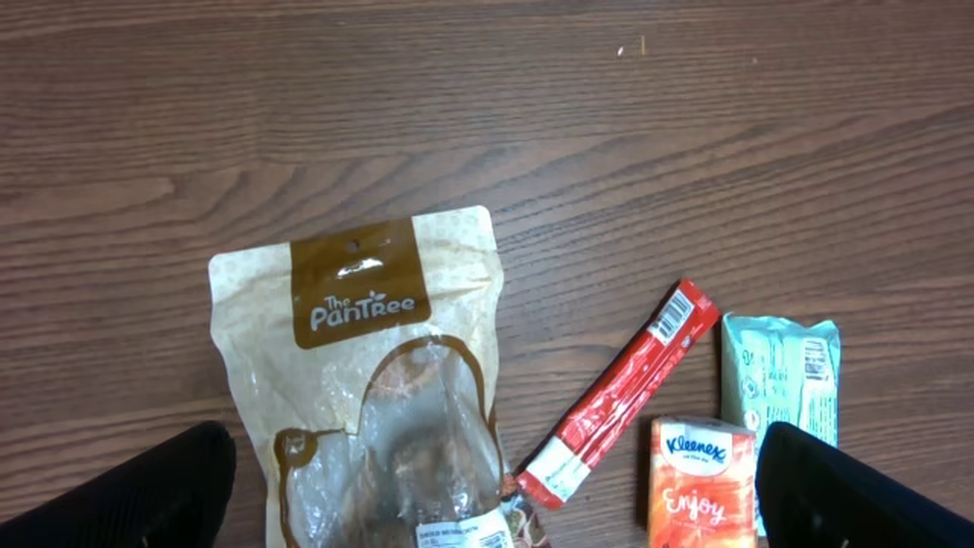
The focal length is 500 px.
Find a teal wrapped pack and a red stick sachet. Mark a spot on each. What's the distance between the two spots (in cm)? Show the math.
Teal wrapped pack: at (781, 373), depth ≈ 29.4 cm
Red stick sachet: at (624, 398), depth ≈ 29.0 cm
Difference across the image ≈ 9.7 cm
Depth difference = 29.4 − 29.0 = 0.4 cm
Total distance = √(difference across the image² + depth difference²) = √(9.7² + 0.4²) = 9.7 cm
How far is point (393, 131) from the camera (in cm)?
29.2
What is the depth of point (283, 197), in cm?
27.9
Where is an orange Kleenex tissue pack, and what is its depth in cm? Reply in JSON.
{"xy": [703, 480], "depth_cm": 26.6}
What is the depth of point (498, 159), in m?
0.30
